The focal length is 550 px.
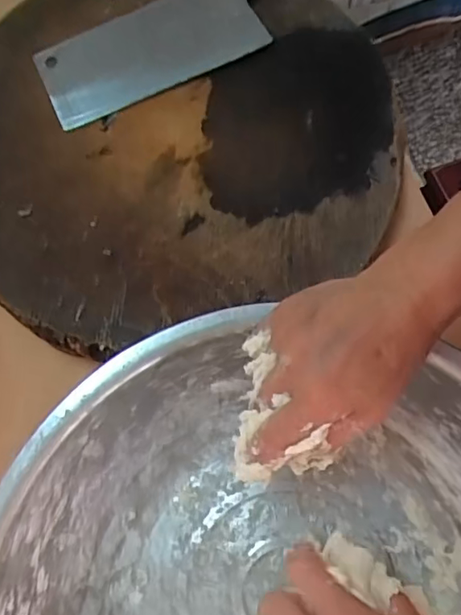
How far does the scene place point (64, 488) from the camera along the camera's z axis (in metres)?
0.334

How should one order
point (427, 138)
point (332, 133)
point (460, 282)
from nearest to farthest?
point (460, 282)
point (332, 133)
point (427, 138)

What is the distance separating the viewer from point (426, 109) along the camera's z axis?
1320 mm

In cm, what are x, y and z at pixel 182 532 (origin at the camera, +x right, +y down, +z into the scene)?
(-3.3, 15.8, 38.9)

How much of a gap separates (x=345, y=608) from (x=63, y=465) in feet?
0.568

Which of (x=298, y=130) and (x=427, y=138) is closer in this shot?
(x=298, y=130)

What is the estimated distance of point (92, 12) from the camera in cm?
47.0

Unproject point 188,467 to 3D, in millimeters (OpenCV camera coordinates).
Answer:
(-30, 116, 400)

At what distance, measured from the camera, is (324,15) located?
1.566 feet

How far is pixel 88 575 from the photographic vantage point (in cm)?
36.3

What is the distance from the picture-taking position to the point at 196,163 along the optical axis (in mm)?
422

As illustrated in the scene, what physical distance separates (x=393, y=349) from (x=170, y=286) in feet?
0.623

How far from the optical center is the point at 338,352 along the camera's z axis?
0.890 feet

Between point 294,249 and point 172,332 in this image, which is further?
point 294,249

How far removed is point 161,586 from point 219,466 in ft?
0.285

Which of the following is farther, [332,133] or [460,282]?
[332,133]

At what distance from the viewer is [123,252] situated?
1.341 ft

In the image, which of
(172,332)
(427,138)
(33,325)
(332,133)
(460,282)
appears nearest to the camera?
(460,282)

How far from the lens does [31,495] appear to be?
0.309 meters

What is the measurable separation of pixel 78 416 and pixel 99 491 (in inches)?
3.10

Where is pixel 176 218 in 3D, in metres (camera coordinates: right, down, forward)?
(-0.040, -0.067, 0.418)

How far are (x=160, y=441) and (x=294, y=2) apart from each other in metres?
0.383

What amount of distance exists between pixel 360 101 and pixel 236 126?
0.344 ft
